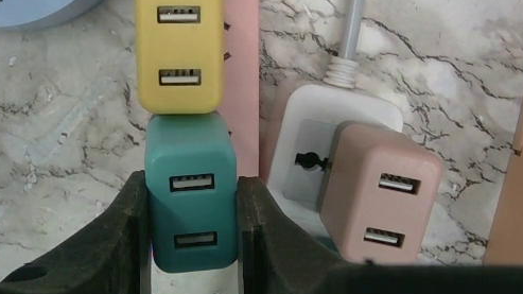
Can you tell how far the teal plug at (x=189, y=157) is from the camera?
about 13 cm

Check the length of the teal plug at (x=189, y=157).
about 5 cm

Would a 5 cm slot accommodate the teal plug at (x=189, y=157) widthwise?
yes

